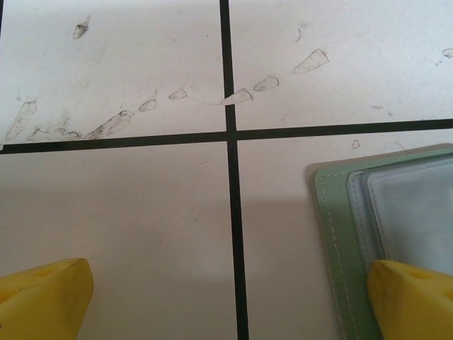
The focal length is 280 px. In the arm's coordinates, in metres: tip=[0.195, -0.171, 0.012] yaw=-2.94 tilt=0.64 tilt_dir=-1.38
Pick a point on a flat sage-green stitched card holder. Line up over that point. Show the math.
Flat sage-green stitched card holder: pixel (336, 234)
Where the gripper would land: (229, 269)
Error right in the image ≈ 0.039 m
Error up in the image ≈ 0.012 m
Image right, in the arm's axes = (cos(yaw), sin(yaw)) = (cos(-2.94), sin(-2.94)) = (-0.980, -0.200)
Image up, in the arm's axes = (-sin(yaw), cos(yaw)) = (0.200, -0.980)
Move = error right × image right + error up × image up = 0.039 × (-0.980, -0.200) + 0.012 × (0.200, -0.980) = (-0.036, -0.020) m
Goal = tip + move = (0.195, -0.171) + (-0.036, -0.020) = (0.159, -0.191) m
Length of the move = √((-0.036)² + (-0.020)²) = 0.041 m
Already lined up (within 0.02 m)? 0.041 ≥ 0.02, so no
